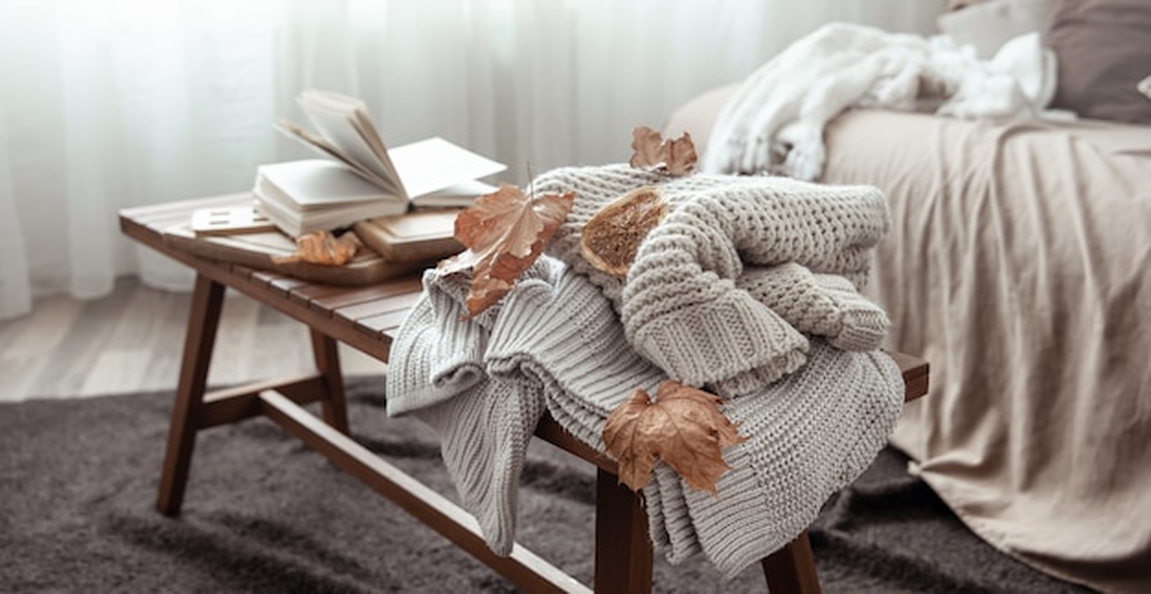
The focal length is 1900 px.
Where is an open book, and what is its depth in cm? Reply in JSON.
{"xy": [385, 164], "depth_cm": 244.5}
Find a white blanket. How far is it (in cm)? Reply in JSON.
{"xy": [866, 79], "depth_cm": 315.4}
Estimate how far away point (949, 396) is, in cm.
276.3
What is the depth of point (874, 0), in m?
4.253
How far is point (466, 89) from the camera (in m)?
4.012
